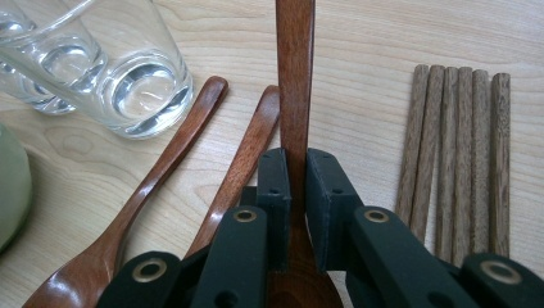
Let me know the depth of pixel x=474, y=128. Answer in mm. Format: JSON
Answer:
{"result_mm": 138}
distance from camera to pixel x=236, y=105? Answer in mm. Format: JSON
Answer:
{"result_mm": 174}
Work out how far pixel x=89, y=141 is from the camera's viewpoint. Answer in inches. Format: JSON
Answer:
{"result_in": 7.1}
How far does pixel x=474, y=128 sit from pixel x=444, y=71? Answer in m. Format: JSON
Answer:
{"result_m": 0.039}
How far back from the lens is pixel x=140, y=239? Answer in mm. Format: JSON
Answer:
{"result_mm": 148}
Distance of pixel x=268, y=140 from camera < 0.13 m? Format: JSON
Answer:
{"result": false}
